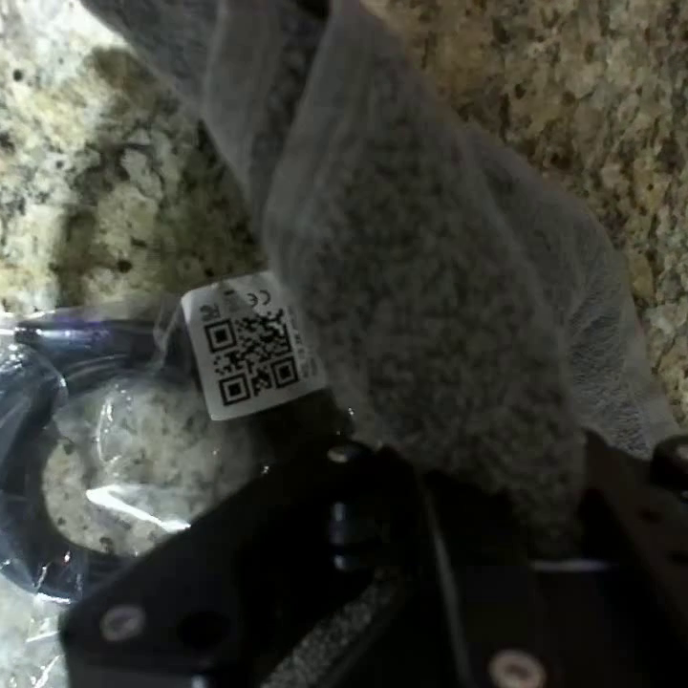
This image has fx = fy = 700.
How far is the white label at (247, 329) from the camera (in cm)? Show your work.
Physical span ≈ 4.9 cm
Edges: (232, 278), (271, 407)
Span in pixels = √((271 - 232)² + (407 - 278)²) = 135 px
Distance from the camera = focal length × physical span / span in pixels = 700 × 4.9 / 135 = 25.4 cm
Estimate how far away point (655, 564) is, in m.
0.088
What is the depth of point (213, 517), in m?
0.105
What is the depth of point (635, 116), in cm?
30.6
